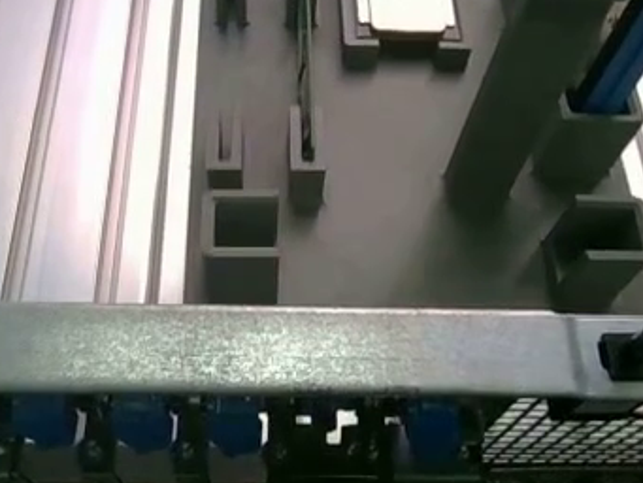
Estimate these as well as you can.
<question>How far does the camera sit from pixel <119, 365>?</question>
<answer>Around 124 millimetres.</answer>
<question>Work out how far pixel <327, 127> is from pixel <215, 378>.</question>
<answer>Around 256 millimetres.</answer>
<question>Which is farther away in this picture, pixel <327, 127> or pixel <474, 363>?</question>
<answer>Pixel <327, 127>.</answer>
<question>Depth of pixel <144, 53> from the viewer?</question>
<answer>Around 389 millimetres.</answer>
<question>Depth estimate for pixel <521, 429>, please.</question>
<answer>Around 201 millimetres.</answer>
